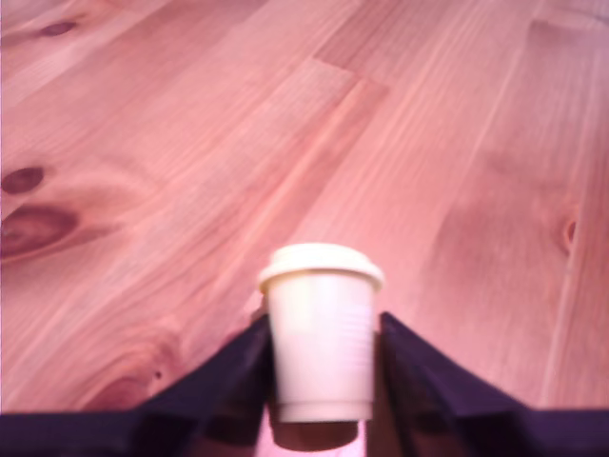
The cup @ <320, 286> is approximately 1.0 inches in width.
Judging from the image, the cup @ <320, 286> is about 1.6 inches long.
